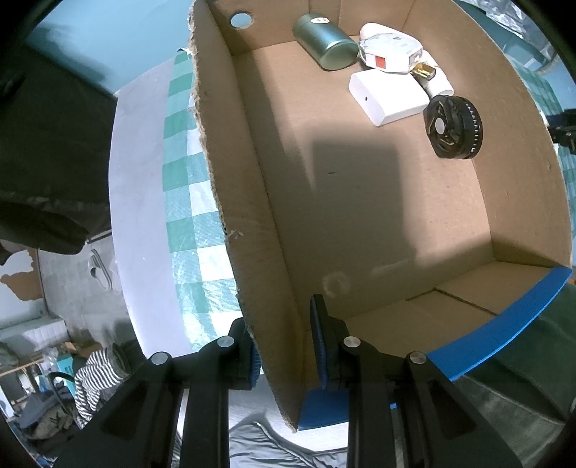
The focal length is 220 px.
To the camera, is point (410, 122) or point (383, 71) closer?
point (383, 71)

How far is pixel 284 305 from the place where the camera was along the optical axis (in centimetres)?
12.9

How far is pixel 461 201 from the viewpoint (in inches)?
6.37

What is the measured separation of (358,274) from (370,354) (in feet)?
0.350

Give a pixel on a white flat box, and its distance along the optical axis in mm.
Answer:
(389,97), 139 mm

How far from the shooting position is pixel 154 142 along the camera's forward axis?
187mm

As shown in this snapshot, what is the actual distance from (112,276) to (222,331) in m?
1.219

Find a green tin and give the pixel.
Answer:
(326, 43)

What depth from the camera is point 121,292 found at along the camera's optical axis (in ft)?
3.184

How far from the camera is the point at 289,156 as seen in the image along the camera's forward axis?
0.574 ft

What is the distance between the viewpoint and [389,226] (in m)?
0.169

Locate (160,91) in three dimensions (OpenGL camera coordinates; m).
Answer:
(-0.152, 0.181, -0.187)

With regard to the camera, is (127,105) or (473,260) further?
(127,105)

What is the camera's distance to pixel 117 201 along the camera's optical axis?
0.632ft

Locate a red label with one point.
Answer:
(380, 62)

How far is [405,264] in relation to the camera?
0.168 meters

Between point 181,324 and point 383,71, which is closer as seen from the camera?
point 383,71

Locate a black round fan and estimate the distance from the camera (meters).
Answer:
[452,128], 0.121 meters

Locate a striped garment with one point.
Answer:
(94, 378)

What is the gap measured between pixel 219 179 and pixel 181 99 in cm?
19.4

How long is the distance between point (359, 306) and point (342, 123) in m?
0.159

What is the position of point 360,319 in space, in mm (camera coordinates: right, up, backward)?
(58, -61, -159)
